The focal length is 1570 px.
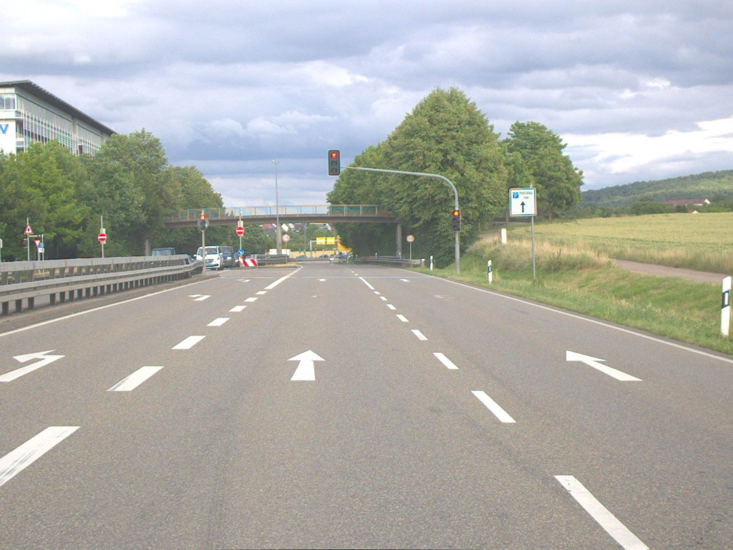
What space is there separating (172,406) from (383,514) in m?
6.01

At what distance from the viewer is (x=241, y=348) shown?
22414 millimetres

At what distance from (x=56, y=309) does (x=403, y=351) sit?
509 inches

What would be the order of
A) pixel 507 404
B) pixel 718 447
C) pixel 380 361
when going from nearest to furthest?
pixel 718 447
pixel 507 404
pixel 380 361

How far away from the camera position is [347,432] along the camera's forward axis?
1249cm

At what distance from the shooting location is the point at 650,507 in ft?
30.0

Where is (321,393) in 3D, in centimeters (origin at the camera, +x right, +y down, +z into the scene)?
(-45, 118, 1562)

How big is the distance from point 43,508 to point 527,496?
2.85m

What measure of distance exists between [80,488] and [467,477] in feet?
8.07

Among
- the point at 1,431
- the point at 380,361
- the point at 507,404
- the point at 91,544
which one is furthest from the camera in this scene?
the point at 380,361

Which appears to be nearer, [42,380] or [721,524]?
[721,524]

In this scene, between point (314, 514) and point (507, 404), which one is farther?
point (507, 404)

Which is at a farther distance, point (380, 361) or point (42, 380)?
point (380, 361)

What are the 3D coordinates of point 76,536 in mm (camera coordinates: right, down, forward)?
(-1488, 1331, 8031)

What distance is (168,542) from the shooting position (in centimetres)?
785

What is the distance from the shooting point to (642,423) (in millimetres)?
13319

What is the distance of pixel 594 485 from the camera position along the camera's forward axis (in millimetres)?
9847

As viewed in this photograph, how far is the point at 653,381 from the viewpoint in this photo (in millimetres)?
17359

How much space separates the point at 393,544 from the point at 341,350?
14.1m

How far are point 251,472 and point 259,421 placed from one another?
293 cm

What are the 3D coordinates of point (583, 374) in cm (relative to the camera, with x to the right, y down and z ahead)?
(251, 115, 1825)

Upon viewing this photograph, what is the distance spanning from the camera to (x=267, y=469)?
34.4 ft

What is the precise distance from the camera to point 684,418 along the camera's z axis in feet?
44.8
